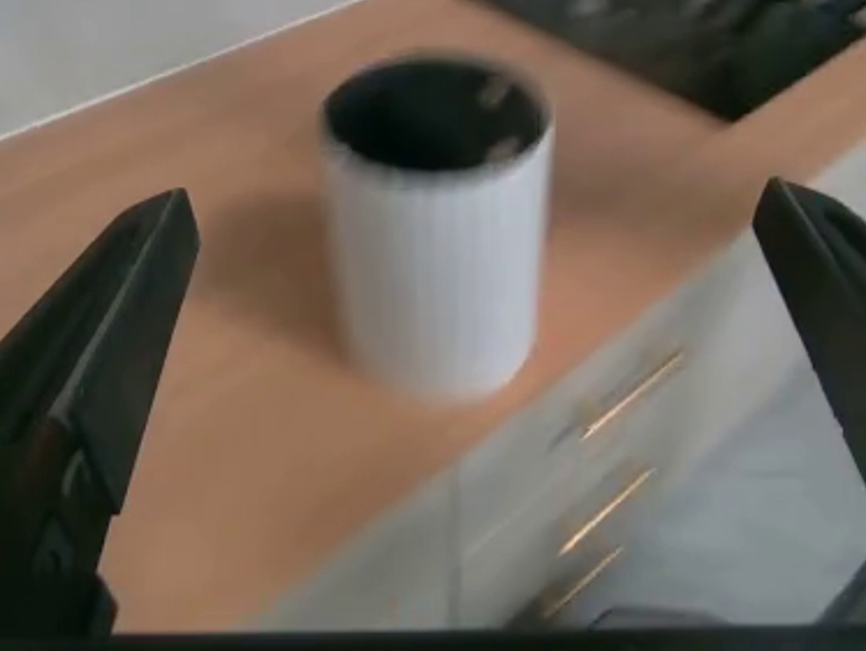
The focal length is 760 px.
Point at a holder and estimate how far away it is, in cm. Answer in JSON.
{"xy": [438, 223], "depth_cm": 40.4}
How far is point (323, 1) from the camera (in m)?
0.972
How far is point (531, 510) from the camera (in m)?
0.738
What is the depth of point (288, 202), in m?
0.694
